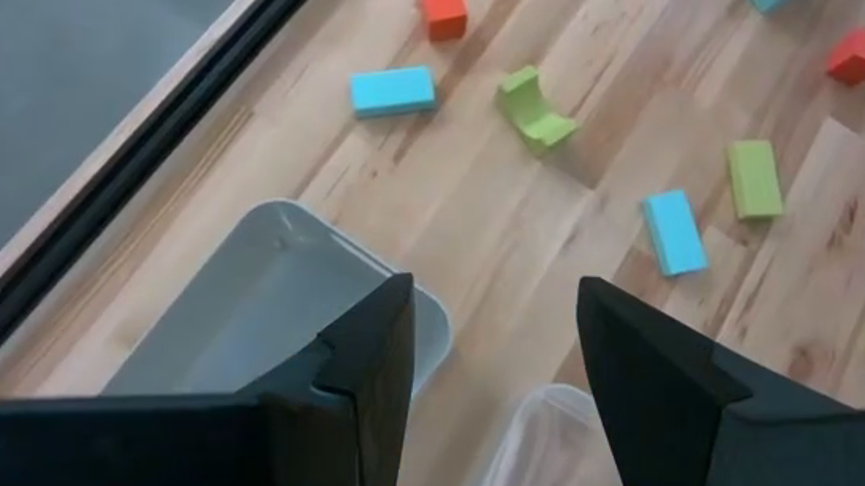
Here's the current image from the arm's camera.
> If the camera pans steadily, which direction, right or left, makes the cyan block at <668, 206> drop out of view soonest?
left
> From the camera's view, would pushing the red cube at <864, 53> on its left side make it slide toward the cyan block at <668, 206>?
no
